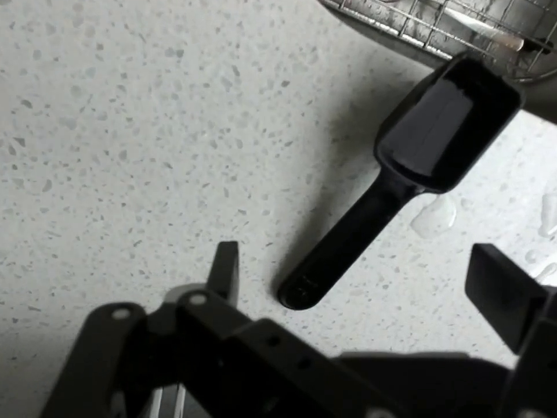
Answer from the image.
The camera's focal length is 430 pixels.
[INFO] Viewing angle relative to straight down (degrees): 27
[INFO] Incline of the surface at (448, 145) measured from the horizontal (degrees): 4
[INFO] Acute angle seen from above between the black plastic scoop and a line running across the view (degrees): 52
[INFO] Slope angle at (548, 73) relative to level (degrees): 7
